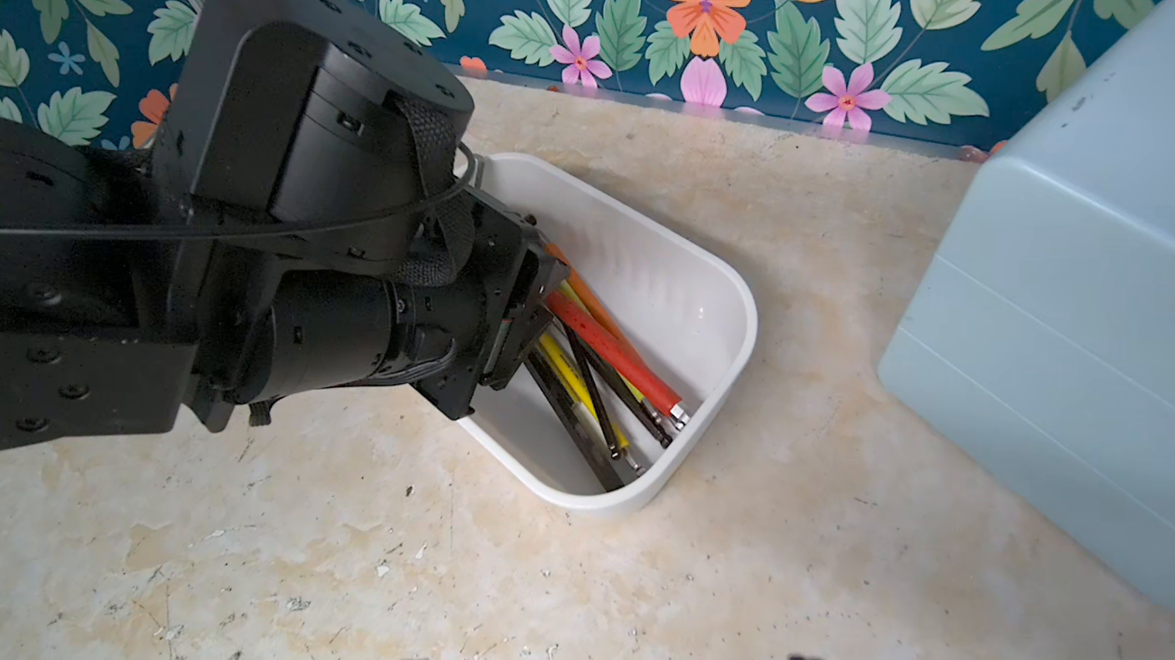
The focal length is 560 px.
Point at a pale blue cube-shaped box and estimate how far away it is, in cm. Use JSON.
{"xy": [1130, 345], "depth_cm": 20.6}
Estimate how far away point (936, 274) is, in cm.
25.8
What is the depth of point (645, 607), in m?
0.305
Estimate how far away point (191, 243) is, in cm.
14.0
